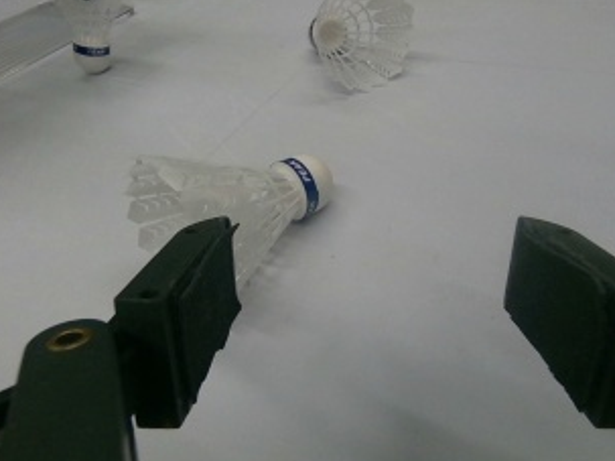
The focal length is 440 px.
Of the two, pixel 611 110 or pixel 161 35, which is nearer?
pixel 611 110

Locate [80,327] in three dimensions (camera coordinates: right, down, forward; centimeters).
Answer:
(-3.4, 1.5, 6.9)

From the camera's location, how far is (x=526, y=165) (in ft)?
0.640

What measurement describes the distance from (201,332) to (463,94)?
0.220 meters

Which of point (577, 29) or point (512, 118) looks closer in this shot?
point (512, 118)

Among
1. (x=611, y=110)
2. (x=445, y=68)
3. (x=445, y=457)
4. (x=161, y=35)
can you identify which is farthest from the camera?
(x=161, y=35)

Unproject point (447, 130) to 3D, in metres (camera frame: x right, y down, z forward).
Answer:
(0.072, -0.051, 0.223)

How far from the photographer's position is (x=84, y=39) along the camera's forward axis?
32.9 centimetres

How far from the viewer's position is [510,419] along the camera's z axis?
12.1 centimetres

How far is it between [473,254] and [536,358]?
4.5 centimetres

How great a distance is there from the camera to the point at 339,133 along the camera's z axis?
23.9cm

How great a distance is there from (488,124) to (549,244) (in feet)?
0.518

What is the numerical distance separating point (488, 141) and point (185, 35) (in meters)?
0.283

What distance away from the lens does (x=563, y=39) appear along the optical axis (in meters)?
0.272

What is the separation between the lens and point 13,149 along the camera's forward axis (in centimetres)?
29.1

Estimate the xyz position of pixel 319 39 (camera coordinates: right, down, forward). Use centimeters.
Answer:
(0.8, -12.5, 28.9)

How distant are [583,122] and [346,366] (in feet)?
0.565

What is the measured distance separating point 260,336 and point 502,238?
99 millimetres

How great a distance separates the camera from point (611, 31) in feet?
0.885

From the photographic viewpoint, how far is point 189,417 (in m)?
0.140

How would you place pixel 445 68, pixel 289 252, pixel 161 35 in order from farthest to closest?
pixel 161 35 > pixel 445 68 > pixel 289 252

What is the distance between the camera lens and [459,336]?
14.2 centimetres
